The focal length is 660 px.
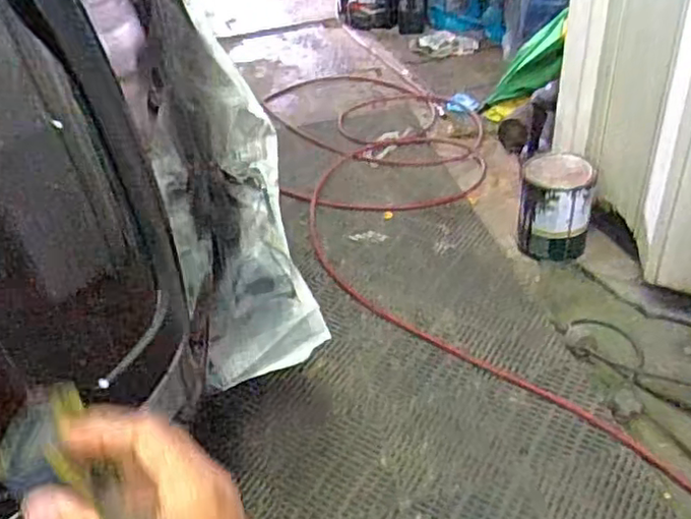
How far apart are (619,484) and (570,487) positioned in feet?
0.26

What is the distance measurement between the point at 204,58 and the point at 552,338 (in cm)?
85.7

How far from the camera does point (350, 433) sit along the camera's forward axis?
3.915 feet

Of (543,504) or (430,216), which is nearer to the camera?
(543,504)

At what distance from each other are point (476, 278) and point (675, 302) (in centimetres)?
40.2

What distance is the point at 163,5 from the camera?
0.79 m

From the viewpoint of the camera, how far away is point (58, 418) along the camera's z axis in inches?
14.25

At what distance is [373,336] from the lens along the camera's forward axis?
4.492 ft

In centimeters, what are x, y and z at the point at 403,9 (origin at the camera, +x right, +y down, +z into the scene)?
(22.9, -98.0, 261.1)

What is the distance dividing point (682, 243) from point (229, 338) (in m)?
0.84

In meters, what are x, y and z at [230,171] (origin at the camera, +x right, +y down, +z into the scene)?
(-0.161, -0.123, 0.927)

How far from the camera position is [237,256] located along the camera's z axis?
0.97 meters

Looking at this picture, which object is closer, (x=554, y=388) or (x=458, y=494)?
(x=458, y=494)

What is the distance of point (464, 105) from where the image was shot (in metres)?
2.12

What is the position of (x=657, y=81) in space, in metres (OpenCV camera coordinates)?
(0.585, -0.332, 1.245)

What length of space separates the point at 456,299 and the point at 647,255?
395mm

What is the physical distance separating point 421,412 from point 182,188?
62.9 cm

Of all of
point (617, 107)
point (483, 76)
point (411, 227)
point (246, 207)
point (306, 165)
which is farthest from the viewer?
point (483, 76)

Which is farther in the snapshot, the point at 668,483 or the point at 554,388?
the point at 554,388

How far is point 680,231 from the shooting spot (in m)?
1.23

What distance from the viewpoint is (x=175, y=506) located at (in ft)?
1.08

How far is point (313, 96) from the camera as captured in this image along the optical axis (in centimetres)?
229.5

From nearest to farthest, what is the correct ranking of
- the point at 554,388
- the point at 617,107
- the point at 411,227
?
the point at 554,388, the point at 617,107, the point at 411,227
